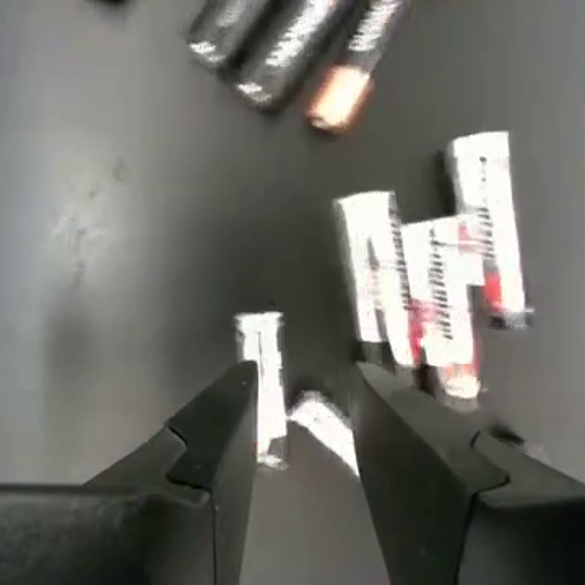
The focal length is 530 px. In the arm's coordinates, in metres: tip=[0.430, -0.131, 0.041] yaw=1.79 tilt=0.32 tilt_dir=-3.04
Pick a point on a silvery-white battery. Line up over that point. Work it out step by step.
Silvery-white battery: pixel (257, 325)
Spot straight below the gripper: (290, 365)
Offset right in the image ≈ -0.009 m
Offset up in the image ≈ 0.010 m
Image right, in the arm's axes = (cos(yaw), sin(yaw)) = (cos(1.79), sin(1.79)) = (-0.217, 0.976)
Image up, in the arm's axes = (-sin(yaw), cos(yaw)) = (-0.976, -0.217)
Move = offset right * image right + offset up * image up = -0.009 * (-0.217, 0.976) + 0.010 * (-0.976, -0.217) = (-0.008, -0.011) m
Target = tip + move = (0.430, -0.131) + (-0.008, -0.011) = (0.422, -0.142) m
Length of the move = sqrt((-0.008)^2 + (-0.011)^2) = 0.014 m
Lined up before the move (within 0.02 m)? 0.014 < 0.02, so yes
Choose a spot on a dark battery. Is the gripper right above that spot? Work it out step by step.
Dark battery: pixel (343, 91)
Spot straight below the gripper: (290, 365)
Offset right in the image ≈ 0.011 m
Offset up in the image ≈ 0.066 m
Image right, in the arm's axes = (cos(yaw), sin(yaw)) = (cos(1.79), sin(1.79)) = (-0.217, 0.976)
Image up, in the arm's axes = (-sin(yaw), cos(yaw)) = (-0.976, -0.217)
Move = offset right * image right + offset up * image up = 0.011 * (-0.217, 0.976) + 0.066 * (-0.976, -0.217) = (-0.067, -0.004) m
Target = tip + move = (0.430, -0.131) + (-0.067, -0.004) = (0.363, -0.135) m
Length of the move = sqrt((-0.067)^2 + (-0.004)^2) = 0.067 m
Lined up (within 0.02 m)? 0.067 >= 0.02, so no
